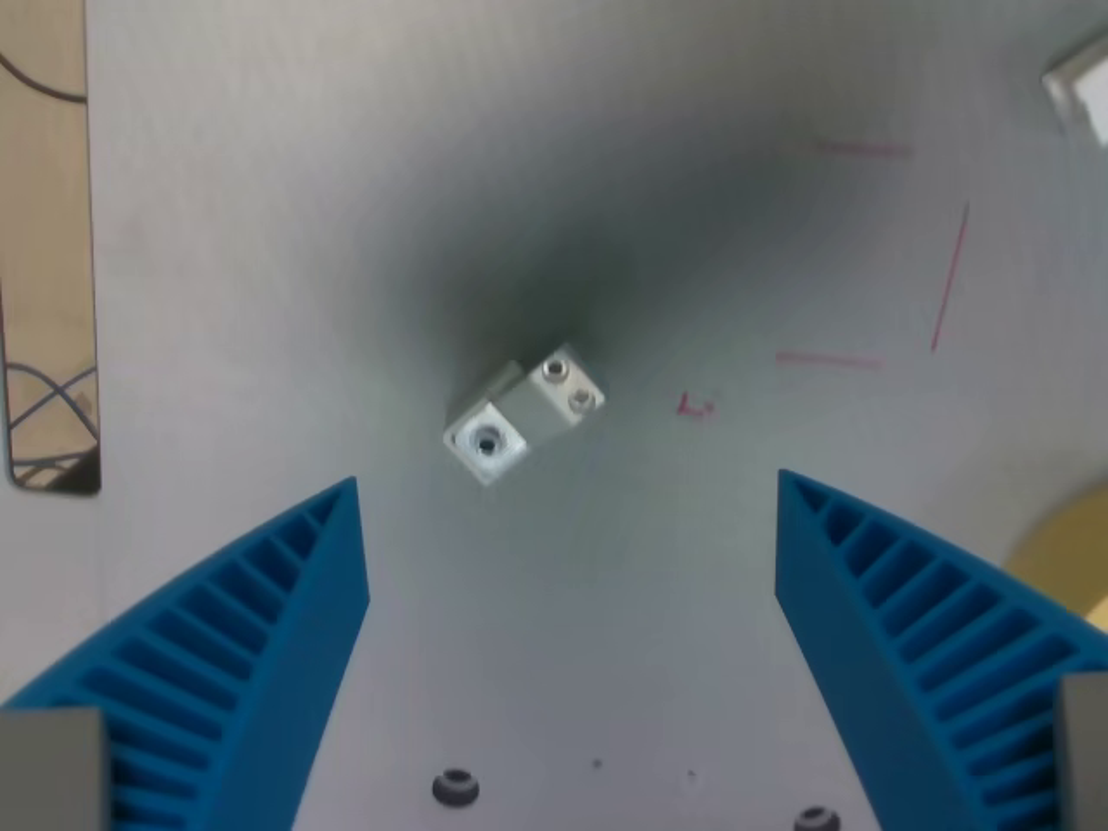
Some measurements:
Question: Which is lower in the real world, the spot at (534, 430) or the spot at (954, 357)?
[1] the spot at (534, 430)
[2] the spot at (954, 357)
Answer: 2

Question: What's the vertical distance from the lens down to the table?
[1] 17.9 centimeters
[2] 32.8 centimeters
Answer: 2

